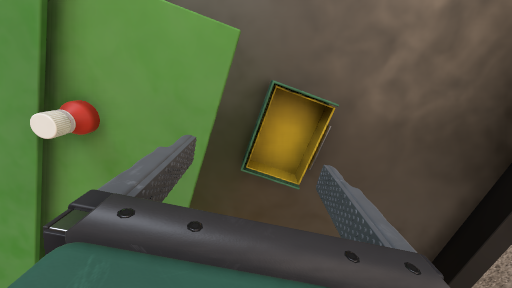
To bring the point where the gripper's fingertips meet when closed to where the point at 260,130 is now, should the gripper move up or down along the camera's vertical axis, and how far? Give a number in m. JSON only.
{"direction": "up", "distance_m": 0.035}

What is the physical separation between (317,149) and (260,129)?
87 mm

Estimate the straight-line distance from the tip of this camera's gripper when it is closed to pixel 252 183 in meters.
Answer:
0.172

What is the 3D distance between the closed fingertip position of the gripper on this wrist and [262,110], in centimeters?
10.6

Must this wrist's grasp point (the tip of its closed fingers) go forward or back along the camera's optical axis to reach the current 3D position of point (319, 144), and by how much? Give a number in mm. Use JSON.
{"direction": "forward", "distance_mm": 114}

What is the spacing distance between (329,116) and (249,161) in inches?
5.17

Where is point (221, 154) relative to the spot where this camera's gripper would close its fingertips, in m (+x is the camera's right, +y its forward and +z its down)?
(-0.056, 0.150, 0.000)

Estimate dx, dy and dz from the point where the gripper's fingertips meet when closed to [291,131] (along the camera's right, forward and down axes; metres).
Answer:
(0.051, 0.130, -0.035)

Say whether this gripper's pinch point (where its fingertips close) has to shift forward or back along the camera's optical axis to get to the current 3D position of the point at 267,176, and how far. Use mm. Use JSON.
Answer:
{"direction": "forward", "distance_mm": 120}

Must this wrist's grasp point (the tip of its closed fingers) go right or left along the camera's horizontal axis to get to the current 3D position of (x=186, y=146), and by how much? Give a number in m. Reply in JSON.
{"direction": "left", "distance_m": 0.052}

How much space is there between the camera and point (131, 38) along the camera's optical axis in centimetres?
20.7

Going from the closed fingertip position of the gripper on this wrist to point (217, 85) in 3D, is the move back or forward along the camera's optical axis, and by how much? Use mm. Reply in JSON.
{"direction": "forward", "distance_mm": 34}

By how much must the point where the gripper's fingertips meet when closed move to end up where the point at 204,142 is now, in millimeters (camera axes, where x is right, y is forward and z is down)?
(-60, 54, -19)

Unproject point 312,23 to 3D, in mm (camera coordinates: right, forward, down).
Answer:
(73, 275, -156)

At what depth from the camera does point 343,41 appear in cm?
28.1

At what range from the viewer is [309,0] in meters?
0.267

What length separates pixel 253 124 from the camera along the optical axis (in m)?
0.319

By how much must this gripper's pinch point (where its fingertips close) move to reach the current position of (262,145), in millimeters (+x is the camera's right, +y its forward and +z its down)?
(8, 137, -15)

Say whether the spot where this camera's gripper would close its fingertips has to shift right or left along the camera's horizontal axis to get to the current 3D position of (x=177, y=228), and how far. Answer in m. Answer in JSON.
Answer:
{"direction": "left", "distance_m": 0.025}

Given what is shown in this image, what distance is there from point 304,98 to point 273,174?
0.117m
